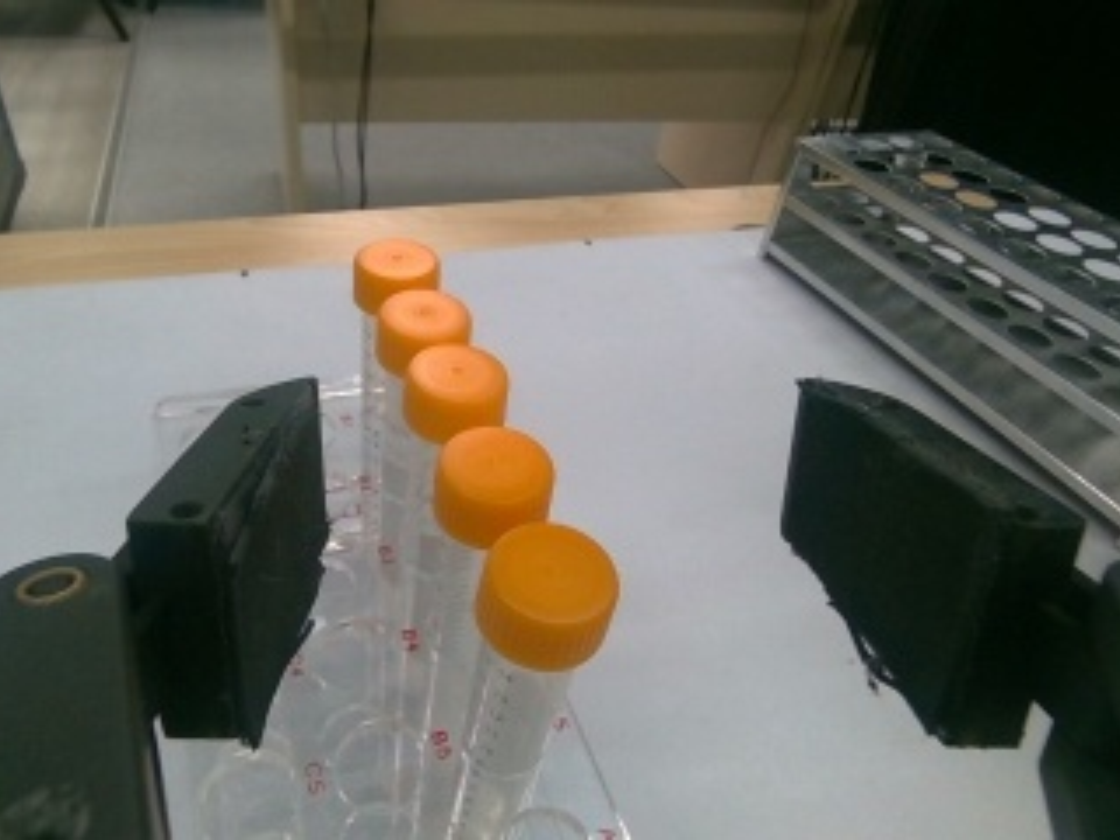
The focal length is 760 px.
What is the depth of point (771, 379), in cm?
36.7
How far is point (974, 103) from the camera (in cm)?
125.7
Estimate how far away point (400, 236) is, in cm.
48.8
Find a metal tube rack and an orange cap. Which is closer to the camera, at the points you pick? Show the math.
Metal tube rack: at (1037, 306), depth ≈ 32.9 cm
Orange cap: at (547, 579), depth ≈ 11.4 cm
Comparison: 11.4 < 32.9
Closer to the camera: orange cap
